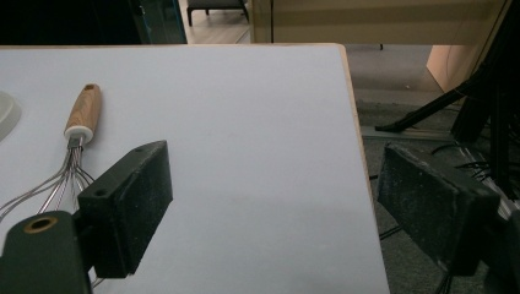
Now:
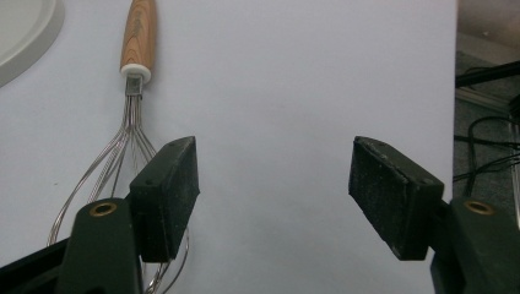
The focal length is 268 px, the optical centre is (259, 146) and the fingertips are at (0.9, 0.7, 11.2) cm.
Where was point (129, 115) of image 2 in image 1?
[69, 159]
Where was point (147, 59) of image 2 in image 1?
[89, 122]
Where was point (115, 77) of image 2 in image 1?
[60, 145]
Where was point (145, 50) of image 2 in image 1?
[87, 117]
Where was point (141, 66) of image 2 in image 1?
[83, 127]
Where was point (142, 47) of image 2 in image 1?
[85, 115]
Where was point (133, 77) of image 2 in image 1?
[75, 137]
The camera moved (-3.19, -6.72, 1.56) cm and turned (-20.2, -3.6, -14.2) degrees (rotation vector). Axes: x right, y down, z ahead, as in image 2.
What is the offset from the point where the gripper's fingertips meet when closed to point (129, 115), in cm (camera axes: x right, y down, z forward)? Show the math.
In image 1: (69, 159)
Lens distortion: small
With the camera's turn undone = (69, 159) rotated by (20.2, 3.6, 14.2) degrees = (94, 16)
Disparity in y = 16 - 115 = -99 px
Pixels from centre = 16 - 146 = -130 px
Depth = (focal length * move down - pixels from centre * move ahead) / disparity = (268 * (-6.72) - (-130) * 1.56) / (-99) = (-1800.96 - (-202.8)) / (-99) = -1598.16 / (-99) = 16.1 cm
Right of the camera = (x - centre x) * depth / focal length = (129 - 259) * 16.1 / 268 = -7.8 cm
Down from the camera = (y - centre y) * depth / focal length = (115 - 146) * 16.1 / 268 = -1.9 cm
From the fingertips = (right, down, depth) - fingertips = (-7.8, -1.9, 16.1) - (0.9, 0.7, 11.2) = (-8.7, -2.6, 4.9) cm
Between the fingers? no
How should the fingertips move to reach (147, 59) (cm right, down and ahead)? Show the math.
In image 1: (89, 122)
Lens distortion: small
With the camera's turn undone = (89, 122) rotated by (20.2, 3.6, 14.2) degrees = (116, -22)
Disparity in y = -22 - 59 = -81 px
Pixels from centre = -22 - 146 = -168 px
Depth = (focal length * move down - pixels from centre * move ahead) / disparity = (268 * (-6.72) - (-168) * 1.56) / (-81) = (-1800.96 - (-262.08)) / (-81) = -1538.88 / (-81) = 19.0 cm
Right of the camera = (x - centre x) * depth / focal length = (147 - 259) * 19.0 / 268 = -7.9 cm
Down from the camera = (y - centre y) * depth / focal length = (59 - 146) * 19.0 / 268 = -6.2 cm
From the fingertips = (right, down, depth) - fingertips = (-7.9, -6.2, 19.0) - (0.9, 0.7, 11.2) = (-8.8, -6.9, 7.8) cm
Between the fingers? no
